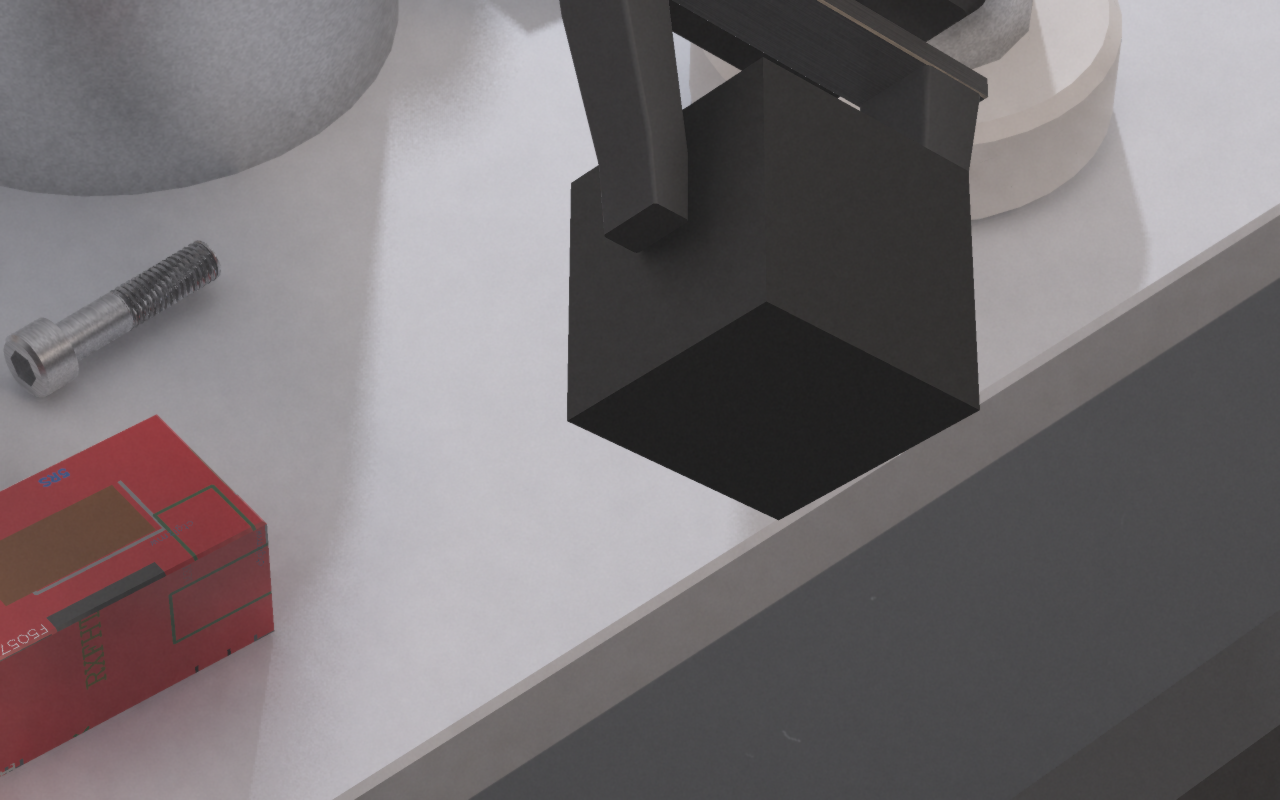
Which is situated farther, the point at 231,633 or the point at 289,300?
the point at 289,300

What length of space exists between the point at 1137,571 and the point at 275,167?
82.8cm

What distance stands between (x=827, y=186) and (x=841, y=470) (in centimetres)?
6.1

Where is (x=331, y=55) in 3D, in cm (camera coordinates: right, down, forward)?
(-8.6, -9.6, 112.2)

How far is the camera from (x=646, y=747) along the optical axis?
1784mm

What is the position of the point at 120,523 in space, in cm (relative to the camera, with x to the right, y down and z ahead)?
(-12.5, 3.0, 96.6)

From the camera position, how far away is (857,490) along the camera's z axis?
41.01 inches

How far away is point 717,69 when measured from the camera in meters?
1.110

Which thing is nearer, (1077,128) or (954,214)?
(954,214)

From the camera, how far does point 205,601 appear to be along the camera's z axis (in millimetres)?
970

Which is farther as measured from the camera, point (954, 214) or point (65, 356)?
point (65, 356)

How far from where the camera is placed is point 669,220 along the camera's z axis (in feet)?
2.574

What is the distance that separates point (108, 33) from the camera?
3.525ft

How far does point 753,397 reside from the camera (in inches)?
30.89

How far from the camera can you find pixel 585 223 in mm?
813

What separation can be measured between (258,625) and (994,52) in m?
0.270

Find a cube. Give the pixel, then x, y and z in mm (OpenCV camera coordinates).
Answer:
(780, 300), at (26, -19, 759)

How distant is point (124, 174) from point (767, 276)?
390mm
